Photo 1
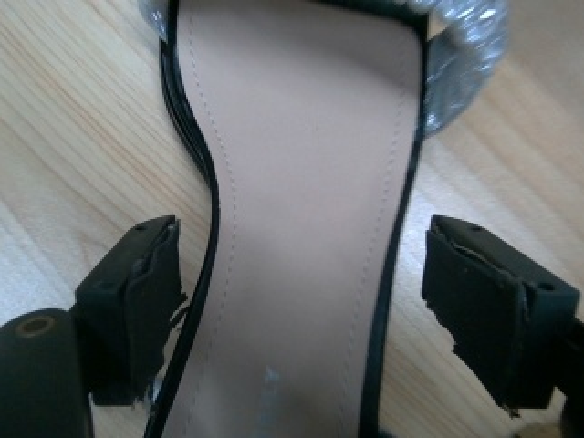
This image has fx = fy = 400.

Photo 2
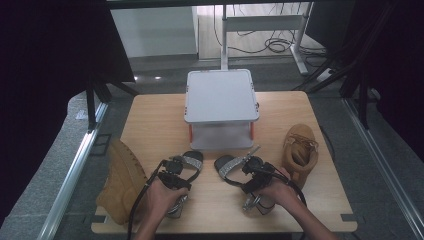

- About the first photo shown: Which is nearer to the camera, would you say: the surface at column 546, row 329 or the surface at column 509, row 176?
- The surface at column 546, row 329
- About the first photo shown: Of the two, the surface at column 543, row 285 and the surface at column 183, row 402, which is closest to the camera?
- The surface at column 543, row 285
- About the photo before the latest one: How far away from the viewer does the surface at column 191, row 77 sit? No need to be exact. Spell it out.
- Thirteen centimetres
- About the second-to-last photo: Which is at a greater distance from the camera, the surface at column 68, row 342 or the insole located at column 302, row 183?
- The insole located at column 302, row 183
